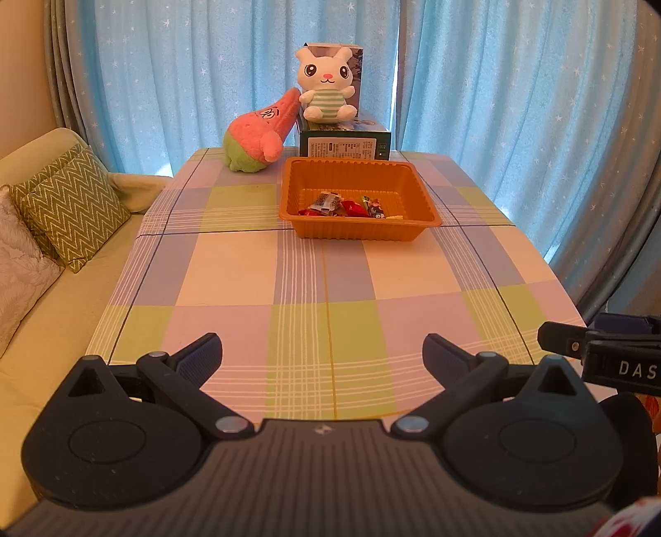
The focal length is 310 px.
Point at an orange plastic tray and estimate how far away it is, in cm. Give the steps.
Location: (417, 181)
Endpoints: (280, 197), (432, 202)
Span in pixels = √((432 − 280)² + (202 − 197)²) = 152 px
Physical span ≈ 27.1 cm
Distance from the camera = focal length × physical span / span in pixels = 310 × 27.1 / 152 = 55.3 cm
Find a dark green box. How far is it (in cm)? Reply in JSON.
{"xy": [345, 142], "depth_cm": 63.7}
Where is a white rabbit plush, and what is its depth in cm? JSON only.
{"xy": [327, 85], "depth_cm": 58.2}
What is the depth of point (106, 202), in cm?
98.5
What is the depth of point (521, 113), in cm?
75.2
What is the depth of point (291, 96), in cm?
68.5
